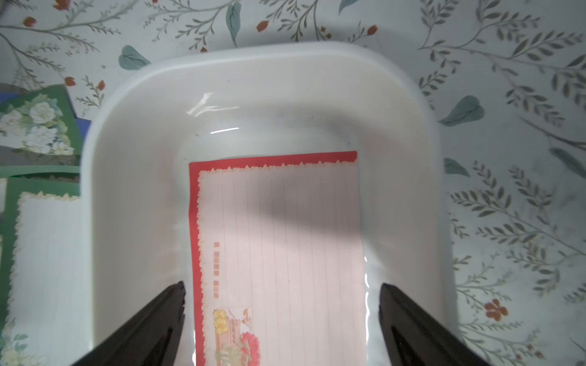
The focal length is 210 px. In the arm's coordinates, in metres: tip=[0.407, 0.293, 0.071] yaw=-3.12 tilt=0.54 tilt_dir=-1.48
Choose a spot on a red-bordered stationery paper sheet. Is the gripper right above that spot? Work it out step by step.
Red-bordered stationery paper sheet: pixel (277, 258)
Going straight down, the gripper lands at: (289, 260)
Offset right in the image ≈ -0.008 m
Offset up in the image ≈ 0.001 m
Image right, in the arm's axes = (cos(yaw), sin(yaw)) = (cos(-3.12), sin(-3.12)) = (-1.000, -0.022)
Image up, in the arm's axes = (-sin(yaw), cos(yaw)) = (0.022, -1.000)
Move = offset right × image right + offset up × image up = -0.008 × (-1.000, -0.022) + 0.001 × (0.022, -1.000) = (0.008, -0.001) m
Goal = tip + move = (0.407, 0.293) + (0.008, -0.001) = (0.415, 0.292) m
Length of the move = √(0.008² + (-0.001)²) = 0.008 m
Lined up (within 0.02 m)? 0.008 < 0.02, so yes
